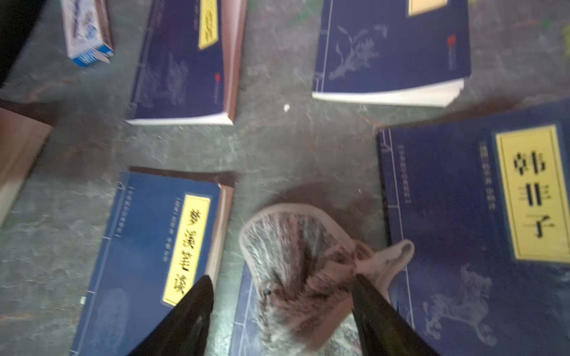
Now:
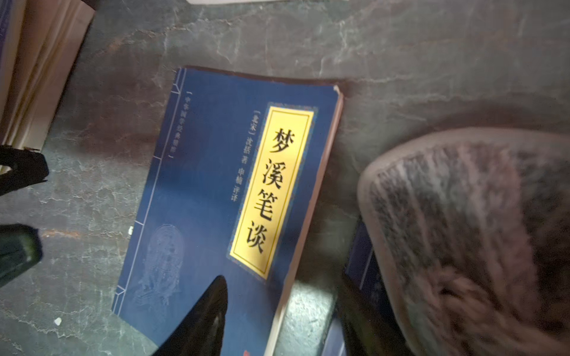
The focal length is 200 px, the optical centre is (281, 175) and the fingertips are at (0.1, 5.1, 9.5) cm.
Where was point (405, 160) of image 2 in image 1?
[255, 223]
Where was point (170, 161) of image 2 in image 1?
[117, 239]
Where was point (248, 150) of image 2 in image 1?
[173, 224]
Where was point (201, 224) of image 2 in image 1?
[141, 283]
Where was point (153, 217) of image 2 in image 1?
[103, 285]
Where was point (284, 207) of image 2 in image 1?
[196, 261]
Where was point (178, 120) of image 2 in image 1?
[123, 208]
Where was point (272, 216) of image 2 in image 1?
[189, 268]
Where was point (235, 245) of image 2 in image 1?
[166, 292]
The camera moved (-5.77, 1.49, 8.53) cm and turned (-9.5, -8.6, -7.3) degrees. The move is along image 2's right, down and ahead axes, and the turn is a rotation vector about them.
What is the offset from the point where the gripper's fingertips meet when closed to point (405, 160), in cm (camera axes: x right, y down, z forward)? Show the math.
In image 1: (255, 223)
Lens distortion: small
Without the rotation = (255, 223) rotated by (9.5, 8.6, 7.3) degrees = (282, 187)
Parallax in x = 282 - 405 = -123 px
Pixels from centre = 282 - 281 = 1 px
Depth = (focal length × move right - pixels from centre × move ahead) / parallax = (200 × (-5.77) - 1 × 8.53) / (-123) = (-1154 - 8.53) / (-123) = -1162.53 / (-123) = 9.5 cm
Right of the camera = (x - centre x) × depth / focal length = (405 - 281) × 9.5 / 200 = 5.9 cm
Down from the camera = (y - centre y) × depth / focal length = (160 - 175) × 9.5 / 200 = -0.7 cm
From the fingertips = (right, down, depth) - fingertips = (5.9, -0.7, 9.5) - (0.1, 5.1, 9.5) = (5.8, -5.8, 0.0) cm
Between the fingers? no
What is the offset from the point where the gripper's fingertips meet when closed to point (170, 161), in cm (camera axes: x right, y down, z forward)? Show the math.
In image 1: (117, 239)
Lens distortion: small, but non-square pixels can throw off triangulation
Estimated depth ≈ 15.6 cm
Right of the camera = (x - centre x) × depth / focal length = (170 - 281) × 15.6 / 200 = -8.7 cm
Down from the camera = (y - centre y) × depth / focal length = (161 - 175) × 15.6 / 200 = -1.1 cm
From the fingertips = (right, down, depth) - fingertips = (-8.7, -1.1, 15.6) - (0.1, 5.1, 9.5) = (-8.8, -6.2, 6.1) cm
Between the fingers? no
